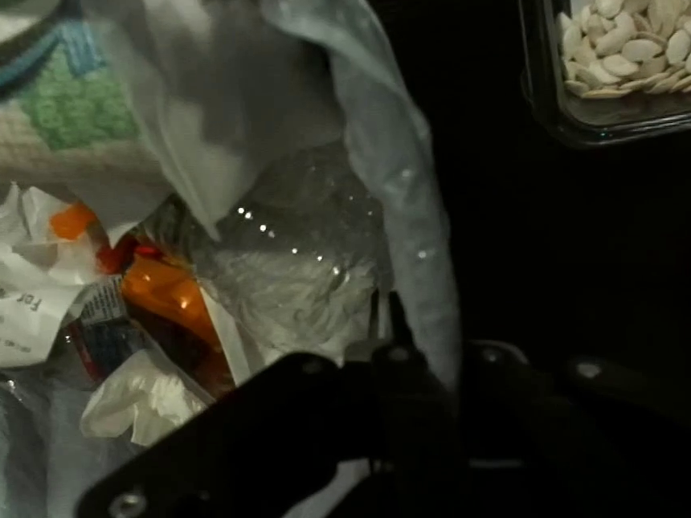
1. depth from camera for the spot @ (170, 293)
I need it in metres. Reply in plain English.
Estimated at 0.208 m.
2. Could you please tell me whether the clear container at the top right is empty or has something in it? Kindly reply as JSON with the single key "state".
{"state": "has something in it"}
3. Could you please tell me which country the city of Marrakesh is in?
Marrakesh is in Morocco.
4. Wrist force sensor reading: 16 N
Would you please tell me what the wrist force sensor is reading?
The wrist force sensor is reading 16 N.
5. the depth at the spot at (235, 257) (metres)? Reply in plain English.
That's 0.191 m.
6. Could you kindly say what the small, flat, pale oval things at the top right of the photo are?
They look like seeds in their shells, such as pumpkin seeds.
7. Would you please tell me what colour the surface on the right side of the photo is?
The surface on the right side is black.
